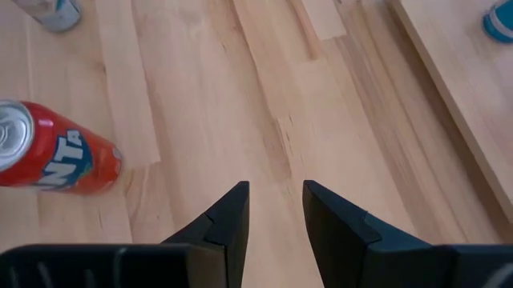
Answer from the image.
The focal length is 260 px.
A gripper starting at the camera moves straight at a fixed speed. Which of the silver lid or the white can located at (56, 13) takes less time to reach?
the silver lid
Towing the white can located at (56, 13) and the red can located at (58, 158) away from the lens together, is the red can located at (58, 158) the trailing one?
yes
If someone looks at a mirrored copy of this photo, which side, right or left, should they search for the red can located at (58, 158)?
right
